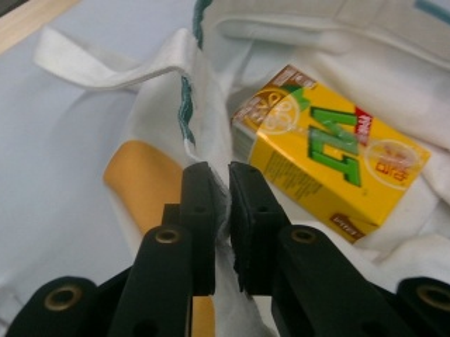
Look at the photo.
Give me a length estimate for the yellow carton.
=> 103 millimeters
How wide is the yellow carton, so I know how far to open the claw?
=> 72 millimeters
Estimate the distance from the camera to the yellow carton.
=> 178 millimeters
